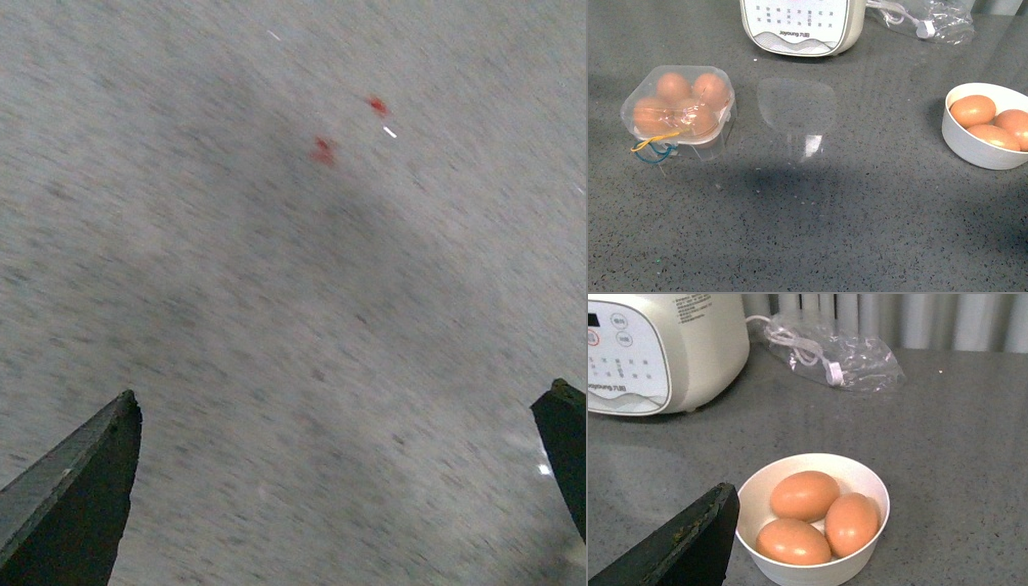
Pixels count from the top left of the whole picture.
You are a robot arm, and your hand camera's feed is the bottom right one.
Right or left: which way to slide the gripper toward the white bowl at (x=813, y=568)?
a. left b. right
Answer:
a
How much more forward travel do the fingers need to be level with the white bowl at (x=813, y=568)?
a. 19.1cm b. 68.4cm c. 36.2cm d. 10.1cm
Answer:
d
